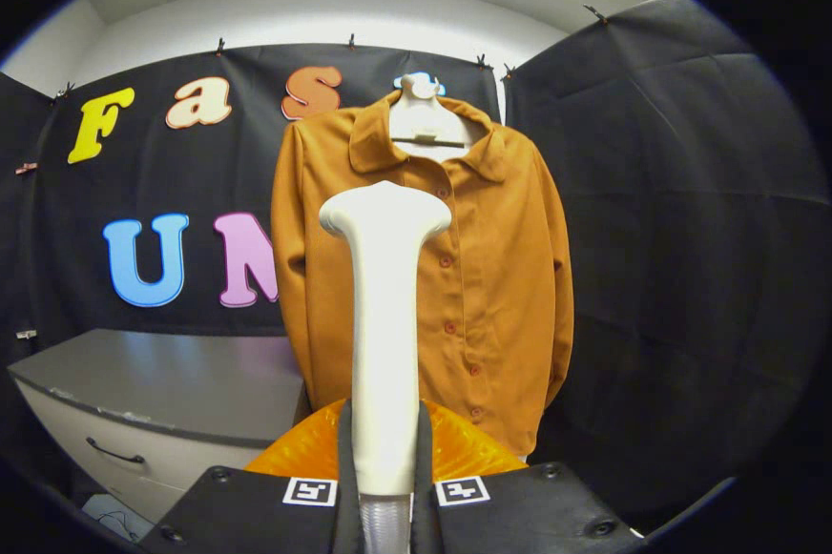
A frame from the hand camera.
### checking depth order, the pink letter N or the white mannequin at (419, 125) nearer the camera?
white mannequin

